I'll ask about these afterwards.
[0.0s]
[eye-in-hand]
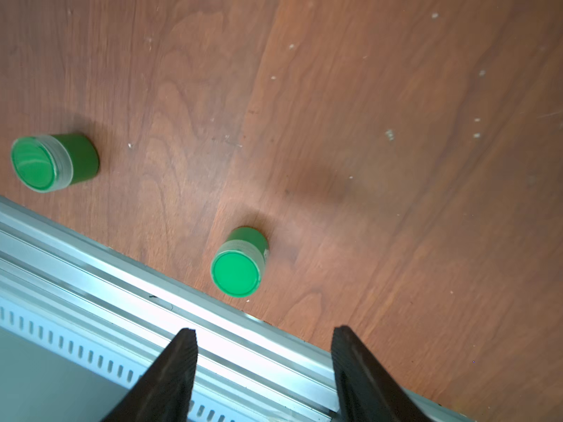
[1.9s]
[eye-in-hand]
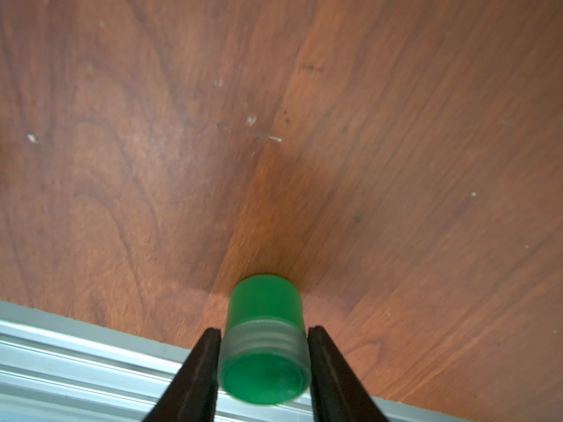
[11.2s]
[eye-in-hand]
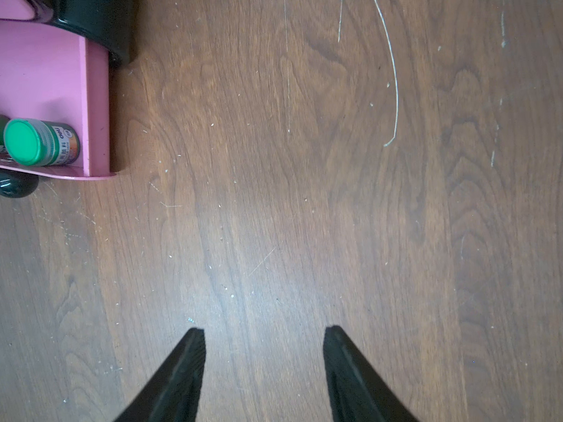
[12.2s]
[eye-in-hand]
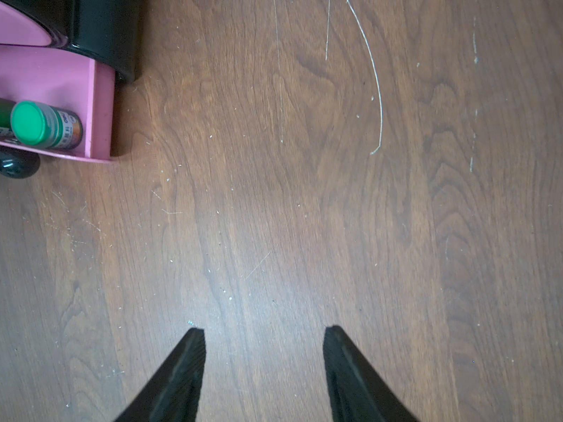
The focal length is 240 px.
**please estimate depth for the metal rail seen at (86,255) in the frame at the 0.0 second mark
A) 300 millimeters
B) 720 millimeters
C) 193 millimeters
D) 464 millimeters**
C

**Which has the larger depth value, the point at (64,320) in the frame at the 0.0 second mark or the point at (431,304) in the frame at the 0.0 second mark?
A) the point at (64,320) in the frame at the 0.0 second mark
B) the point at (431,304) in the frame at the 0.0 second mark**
A

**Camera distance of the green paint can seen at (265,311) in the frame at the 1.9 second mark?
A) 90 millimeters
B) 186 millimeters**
A

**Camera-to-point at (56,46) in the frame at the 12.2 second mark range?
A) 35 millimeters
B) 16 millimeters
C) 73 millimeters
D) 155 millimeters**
D

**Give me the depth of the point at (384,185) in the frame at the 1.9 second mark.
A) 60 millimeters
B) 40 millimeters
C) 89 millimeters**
C

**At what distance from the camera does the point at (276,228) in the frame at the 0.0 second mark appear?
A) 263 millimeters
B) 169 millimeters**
B

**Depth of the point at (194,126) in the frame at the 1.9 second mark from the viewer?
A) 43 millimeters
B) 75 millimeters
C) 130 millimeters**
B

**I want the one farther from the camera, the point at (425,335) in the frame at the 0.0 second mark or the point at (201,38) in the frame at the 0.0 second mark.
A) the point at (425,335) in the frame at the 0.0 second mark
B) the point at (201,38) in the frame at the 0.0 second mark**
A

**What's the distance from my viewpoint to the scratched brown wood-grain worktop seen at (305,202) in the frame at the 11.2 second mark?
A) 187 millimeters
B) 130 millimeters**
A

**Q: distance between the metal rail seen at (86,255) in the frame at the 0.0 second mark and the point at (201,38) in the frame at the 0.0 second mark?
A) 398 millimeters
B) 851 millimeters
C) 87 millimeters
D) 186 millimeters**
D

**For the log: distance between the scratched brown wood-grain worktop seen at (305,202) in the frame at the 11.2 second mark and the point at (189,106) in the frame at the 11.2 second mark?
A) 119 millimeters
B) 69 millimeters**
A

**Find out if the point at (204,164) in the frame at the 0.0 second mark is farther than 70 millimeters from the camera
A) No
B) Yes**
B

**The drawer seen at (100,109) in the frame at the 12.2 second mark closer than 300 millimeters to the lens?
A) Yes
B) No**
A

